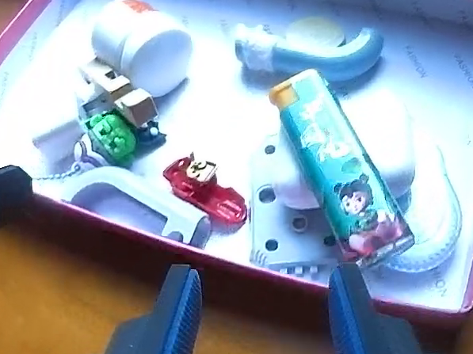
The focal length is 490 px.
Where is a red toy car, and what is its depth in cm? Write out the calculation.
Location: (204, 185)
Edge pixels: (172, 163), (247, 217)
Size in the image = √((247 - 172)² + (217 - 163)²) = 92 px
Physical size ≈ 4.1 cm
Depth = focal length · physical size / size in the image = 490 · 4.1 / 92 = 21.8 cm
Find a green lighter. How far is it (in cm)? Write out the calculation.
Location: (337, 176)
Edge pixels: (309, 182), (366, 153)
Size in the image = √((366 - 309)² + (182 - 153)²) = 64 px
Physical size ≈ 2.2 cm
Depth = focal length · physical size / size in the image = 490 · 2.2 / 64 = 16.8 cm
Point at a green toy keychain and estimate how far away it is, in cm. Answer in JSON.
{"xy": [108, 131], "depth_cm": 21.9}
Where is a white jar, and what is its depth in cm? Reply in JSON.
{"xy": [140, 42], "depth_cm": 21.9}
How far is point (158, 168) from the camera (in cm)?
22.7
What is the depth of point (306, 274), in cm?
18.7
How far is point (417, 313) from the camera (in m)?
0.150
